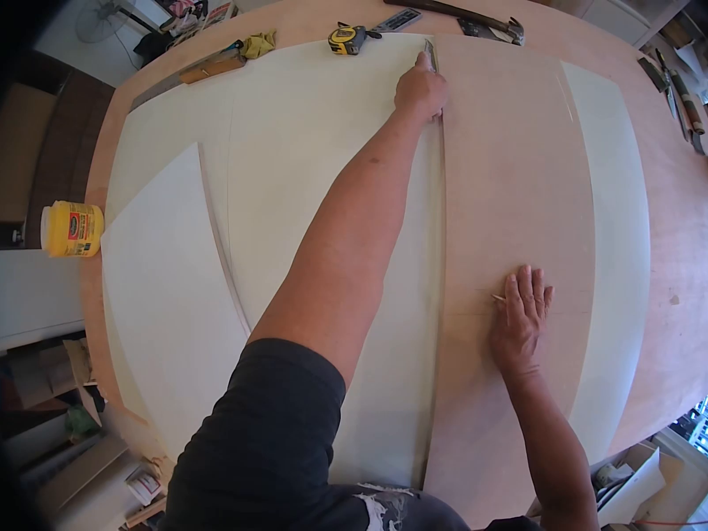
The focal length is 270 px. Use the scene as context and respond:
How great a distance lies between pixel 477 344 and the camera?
378mm

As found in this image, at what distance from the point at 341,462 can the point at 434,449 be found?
183 millimetres

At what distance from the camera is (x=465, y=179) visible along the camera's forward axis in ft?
1.243

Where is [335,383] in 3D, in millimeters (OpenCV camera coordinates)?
(-15, 83, 180)

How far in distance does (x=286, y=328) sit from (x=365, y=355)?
26.4cm

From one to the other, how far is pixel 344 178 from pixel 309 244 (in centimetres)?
7.9

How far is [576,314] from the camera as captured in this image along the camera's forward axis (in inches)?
13.40

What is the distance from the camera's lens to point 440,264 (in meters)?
0.398

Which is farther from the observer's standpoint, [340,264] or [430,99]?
[430,99]

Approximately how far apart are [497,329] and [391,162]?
27.8cm

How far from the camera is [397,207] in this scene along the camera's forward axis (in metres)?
0.269

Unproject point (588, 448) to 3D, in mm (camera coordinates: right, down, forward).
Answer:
(508, 409, 322)

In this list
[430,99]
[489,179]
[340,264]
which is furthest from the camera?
[489,179]

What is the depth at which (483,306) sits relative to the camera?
0.376m

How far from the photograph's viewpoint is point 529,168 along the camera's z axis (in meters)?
0.357

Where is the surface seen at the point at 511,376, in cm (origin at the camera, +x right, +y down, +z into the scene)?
(22.5, 16.2, 32.2)

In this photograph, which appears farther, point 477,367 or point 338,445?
point 338,445

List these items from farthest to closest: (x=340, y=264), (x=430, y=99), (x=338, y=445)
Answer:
(x=338, y=445)
(x=430, y=99)
(x=340, y=264)

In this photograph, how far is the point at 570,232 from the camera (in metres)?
0.344

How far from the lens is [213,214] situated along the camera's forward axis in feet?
1.552

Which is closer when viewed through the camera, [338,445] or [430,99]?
[430,99]

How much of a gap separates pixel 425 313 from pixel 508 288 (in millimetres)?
134

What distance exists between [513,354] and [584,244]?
0.775ft
